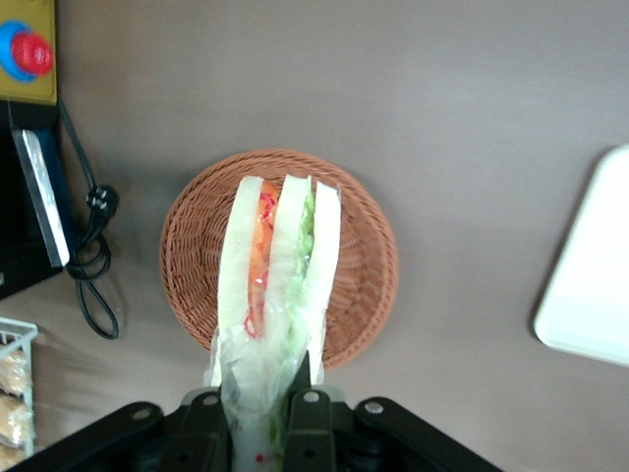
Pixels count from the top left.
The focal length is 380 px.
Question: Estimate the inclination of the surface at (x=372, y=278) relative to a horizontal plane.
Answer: 56°.

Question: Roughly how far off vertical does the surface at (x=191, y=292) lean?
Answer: 33°.

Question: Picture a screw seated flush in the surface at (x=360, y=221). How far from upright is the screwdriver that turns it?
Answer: 55°.

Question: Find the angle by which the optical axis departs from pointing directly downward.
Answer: 16°.

